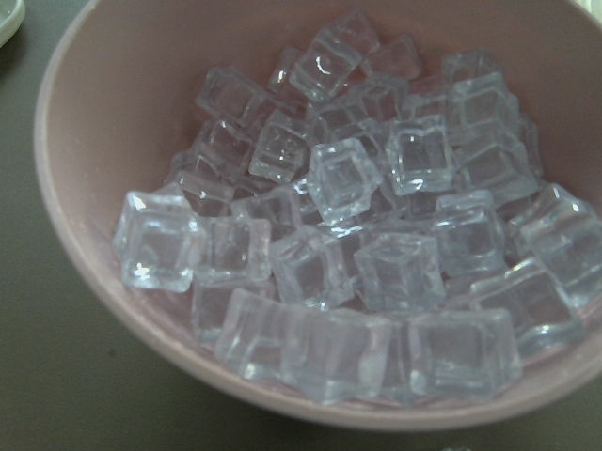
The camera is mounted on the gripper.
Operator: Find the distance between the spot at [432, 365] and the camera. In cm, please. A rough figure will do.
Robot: 12 centimeters
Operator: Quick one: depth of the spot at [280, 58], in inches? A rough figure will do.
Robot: 8 inches
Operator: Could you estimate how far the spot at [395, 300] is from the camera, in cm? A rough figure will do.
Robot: 15 centimeters
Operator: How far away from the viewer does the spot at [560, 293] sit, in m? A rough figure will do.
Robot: 0.14 meters
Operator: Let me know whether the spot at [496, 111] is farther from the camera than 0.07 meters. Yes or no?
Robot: Yes
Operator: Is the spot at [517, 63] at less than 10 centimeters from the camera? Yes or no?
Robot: No
